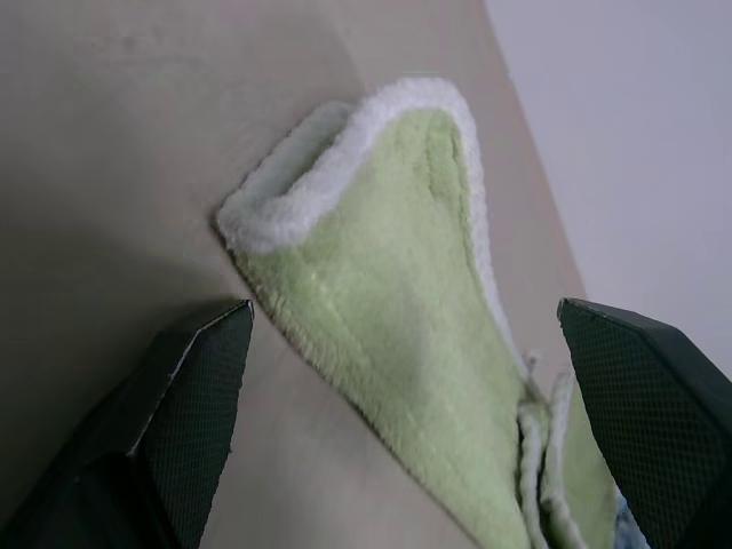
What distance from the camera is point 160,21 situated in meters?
0.099

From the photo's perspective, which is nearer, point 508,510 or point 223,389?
point 223,389

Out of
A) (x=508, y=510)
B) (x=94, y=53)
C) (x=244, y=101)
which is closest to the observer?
(x=94, y=53)

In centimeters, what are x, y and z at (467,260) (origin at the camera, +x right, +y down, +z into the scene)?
(4.4, -0.7, 19.5)

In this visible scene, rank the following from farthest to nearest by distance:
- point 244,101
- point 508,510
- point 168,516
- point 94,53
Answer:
point 508,510 → point 244,101 → point 94,53 → point 168,516

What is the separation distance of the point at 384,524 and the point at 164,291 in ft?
0.310

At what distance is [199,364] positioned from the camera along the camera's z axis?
0.072m

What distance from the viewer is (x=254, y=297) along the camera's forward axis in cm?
10.6

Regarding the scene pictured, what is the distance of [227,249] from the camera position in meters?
0.101

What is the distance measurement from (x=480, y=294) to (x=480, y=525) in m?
0.094

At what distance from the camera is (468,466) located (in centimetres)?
16.6

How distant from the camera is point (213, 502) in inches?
3.36

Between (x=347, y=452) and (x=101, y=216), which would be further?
(x=347, y=452)

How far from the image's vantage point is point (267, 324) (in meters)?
0.107

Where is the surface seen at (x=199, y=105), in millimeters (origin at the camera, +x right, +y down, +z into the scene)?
(-38, -39, 103)

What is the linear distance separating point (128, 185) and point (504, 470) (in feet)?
0.598

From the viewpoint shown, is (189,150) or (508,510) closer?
(189,150)

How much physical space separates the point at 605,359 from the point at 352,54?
0.485ft

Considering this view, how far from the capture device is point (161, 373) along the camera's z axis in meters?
0.065

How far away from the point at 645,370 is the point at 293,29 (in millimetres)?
137

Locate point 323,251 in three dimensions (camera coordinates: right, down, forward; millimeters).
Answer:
(-11, -6, 113)

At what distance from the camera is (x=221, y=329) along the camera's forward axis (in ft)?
0.266

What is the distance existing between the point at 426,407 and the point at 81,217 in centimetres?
11.3
